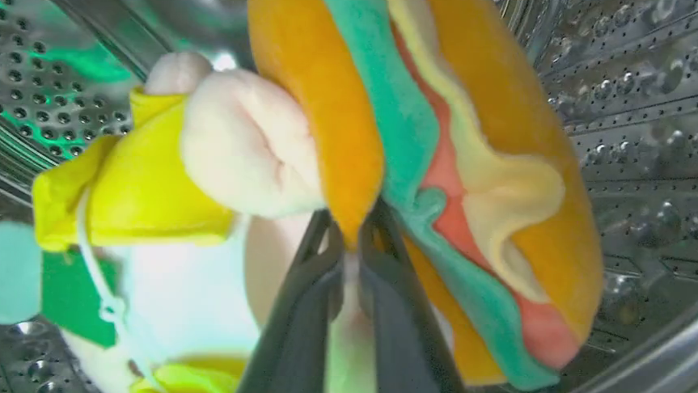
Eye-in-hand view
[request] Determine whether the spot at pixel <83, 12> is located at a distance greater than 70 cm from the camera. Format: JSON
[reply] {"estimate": false}
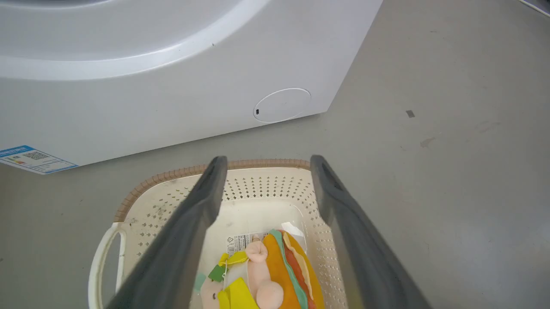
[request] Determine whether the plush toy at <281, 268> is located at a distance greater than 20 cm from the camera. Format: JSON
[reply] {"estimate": true}
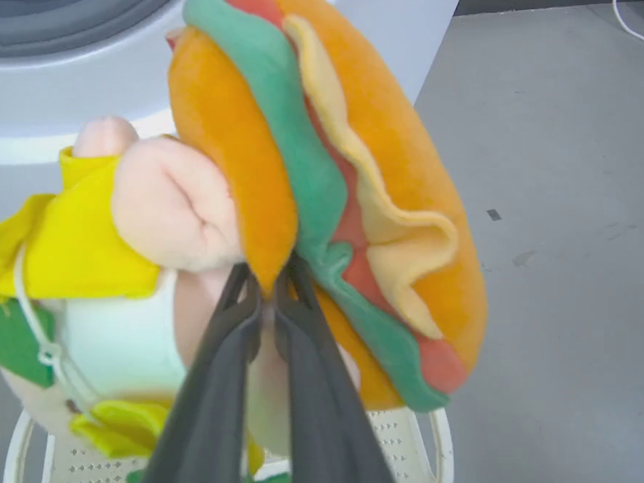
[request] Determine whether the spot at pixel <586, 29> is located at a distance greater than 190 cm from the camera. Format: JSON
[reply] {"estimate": false}
